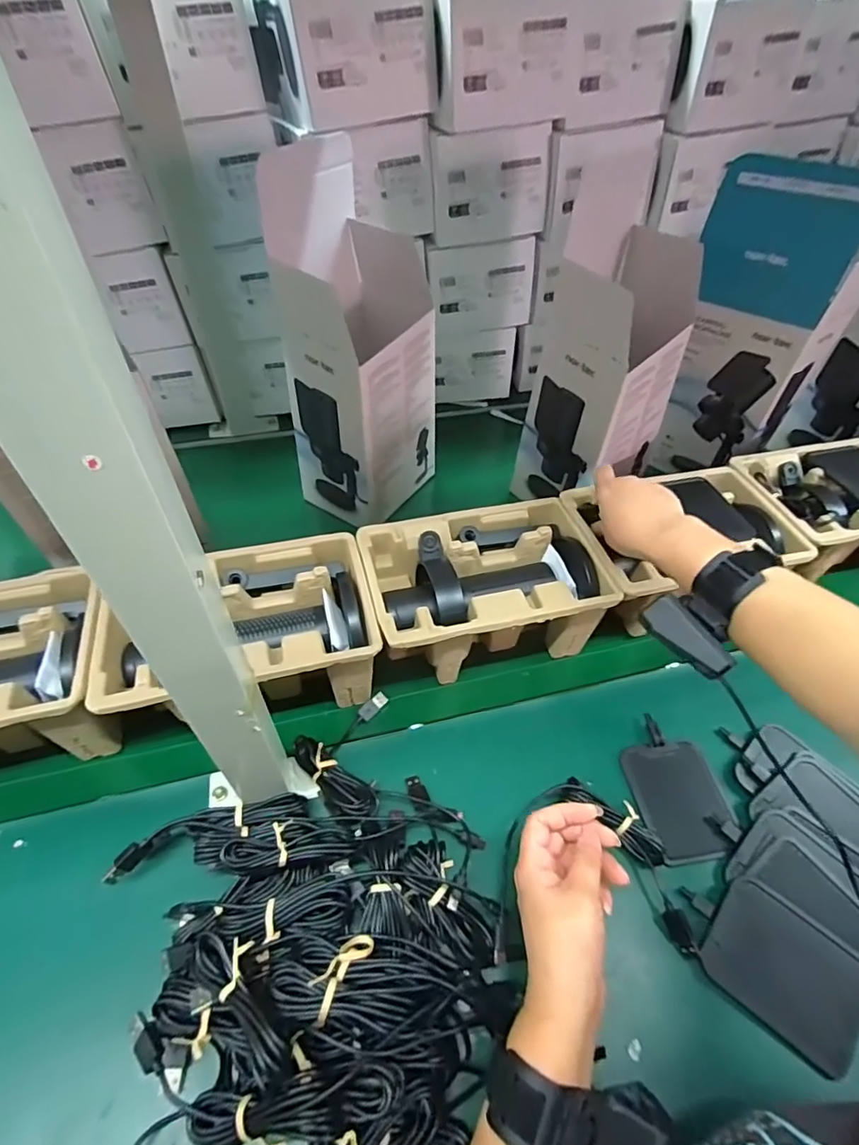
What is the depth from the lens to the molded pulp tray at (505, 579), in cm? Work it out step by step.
Edges: (375, 613), (608, 561)
True size across the line of sight ≈ 24.5 cm
Size in the image = √((608 - 375)² + (613 - 561)²) = 239 px
Focal length ≈ 530 px
Depth = focal length × true size / size in the image = 530 × 24.5 / 239 = 54.3 cm
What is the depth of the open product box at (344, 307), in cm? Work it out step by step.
Edges: (325, 135), (383, 523)
True size across the line of sight ≈ 42.9 cm
Size in the image = √((383 - 325)² + (523 - 135)²) = 392 px
Depth = focal length × true size / size in the image = 530 × 42.9 / 392 = 58.0 cm
